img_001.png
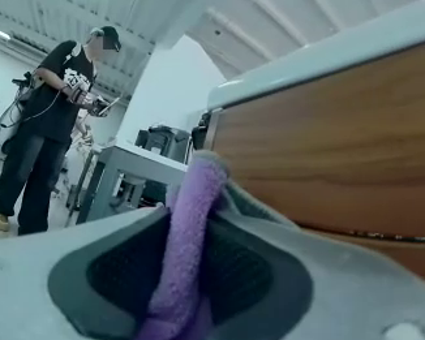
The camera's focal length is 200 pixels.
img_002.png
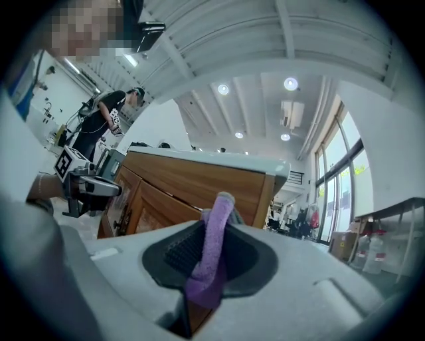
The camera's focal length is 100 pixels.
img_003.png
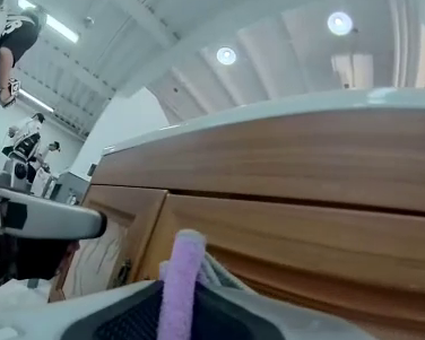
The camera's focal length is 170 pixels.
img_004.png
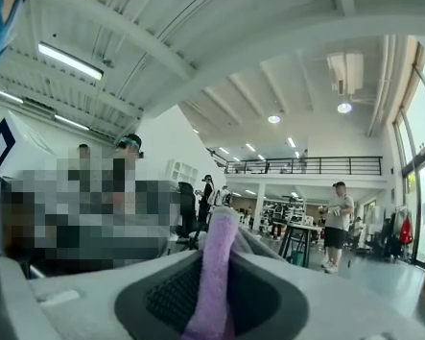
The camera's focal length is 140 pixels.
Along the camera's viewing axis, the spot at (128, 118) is 3.73 metres out.
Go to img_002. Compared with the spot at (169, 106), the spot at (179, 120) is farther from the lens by 0.88 metres.
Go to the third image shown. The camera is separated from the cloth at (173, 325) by 0.06 metres.
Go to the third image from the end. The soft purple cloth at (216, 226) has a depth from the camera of 0.08 metres.
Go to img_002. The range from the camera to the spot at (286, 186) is 5.11 metres.
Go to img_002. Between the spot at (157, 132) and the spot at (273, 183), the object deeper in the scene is the spot at (157, 132).
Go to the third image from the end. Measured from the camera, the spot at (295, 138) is 5.02 metres away.
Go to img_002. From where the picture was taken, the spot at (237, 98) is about 5.17 metres away.
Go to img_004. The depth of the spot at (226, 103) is 7.49 metres.
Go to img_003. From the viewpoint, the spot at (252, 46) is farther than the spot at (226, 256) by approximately 4.88 metres.
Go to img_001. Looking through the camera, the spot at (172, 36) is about 2.37 metres away.
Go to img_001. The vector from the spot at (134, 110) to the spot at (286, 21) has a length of 6.06 metres.
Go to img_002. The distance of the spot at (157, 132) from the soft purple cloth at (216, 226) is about 4.16 metres.
